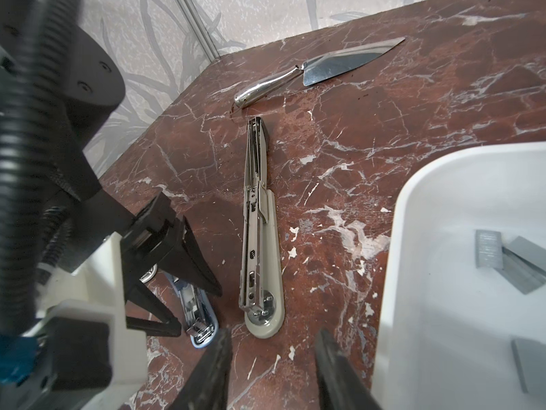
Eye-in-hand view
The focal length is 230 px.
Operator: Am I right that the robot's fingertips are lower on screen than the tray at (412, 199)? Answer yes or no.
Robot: yes
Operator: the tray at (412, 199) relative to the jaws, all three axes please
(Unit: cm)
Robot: right by 9.1 cm, up by 2.6 cm and forward by 6.9 cm
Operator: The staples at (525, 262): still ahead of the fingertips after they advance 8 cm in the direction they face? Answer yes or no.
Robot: no
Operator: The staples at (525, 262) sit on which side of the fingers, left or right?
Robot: right
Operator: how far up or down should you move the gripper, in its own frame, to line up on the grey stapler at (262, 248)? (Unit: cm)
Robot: down by 4.8 cm
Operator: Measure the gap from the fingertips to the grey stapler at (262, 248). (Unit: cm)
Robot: approximately 13.2 cm
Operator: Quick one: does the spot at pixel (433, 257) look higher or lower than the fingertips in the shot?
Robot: higher
